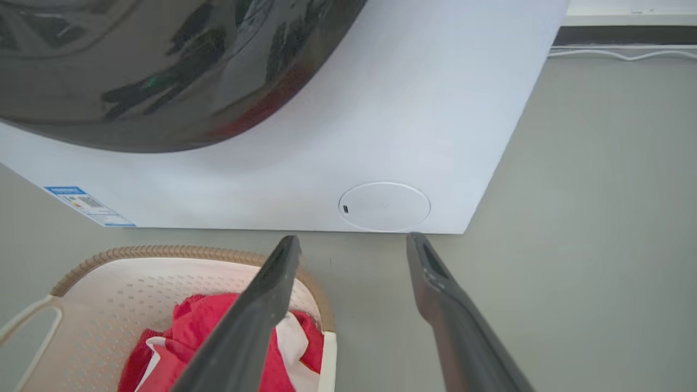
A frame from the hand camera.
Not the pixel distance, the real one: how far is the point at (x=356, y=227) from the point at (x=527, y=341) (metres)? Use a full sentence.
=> The distance separating the point at (x=356, y=227) and the point at (x=527, y=341) is roughly 0.229 m.
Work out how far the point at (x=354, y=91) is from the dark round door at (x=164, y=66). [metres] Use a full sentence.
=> The distance from the point at (x=354, y=91) to the dark round door at (x=164, y=66) is 0.108 m.
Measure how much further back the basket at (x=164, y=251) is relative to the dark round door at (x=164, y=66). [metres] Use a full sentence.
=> Relative to the camera, the basket at (x=164, y=251) is deeper than the dark round door at (x=164, y=66) by 0.116 m.
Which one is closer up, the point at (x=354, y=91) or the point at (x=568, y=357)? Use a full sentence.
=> Between the point at (x=354, y=91) and the point at (x=568, y=357), the lens is nearest to the point at (x=354, y=91).
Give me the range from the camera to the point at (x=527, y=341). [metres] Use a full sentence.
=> The scene depth at the point at (x=527, y=341) is 0.286 m.
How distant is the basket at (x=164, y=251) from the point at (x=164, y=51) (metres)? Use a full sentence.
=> A string stretched from the point at (x=164, y=51) to the basket at (x=164, y=251) would measure 0.195 m.
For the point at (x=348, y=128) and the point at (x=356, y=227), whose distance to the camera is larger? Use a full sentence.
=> When the point at (x=348, y=128) and the point at (x=356, y=227) are compared by camera distance, the farther is the point at (x=356, y=227).
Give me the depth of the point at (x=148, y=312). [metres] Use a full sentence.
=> The point at (x=148, y=312) sits 0.332 m from the camera.
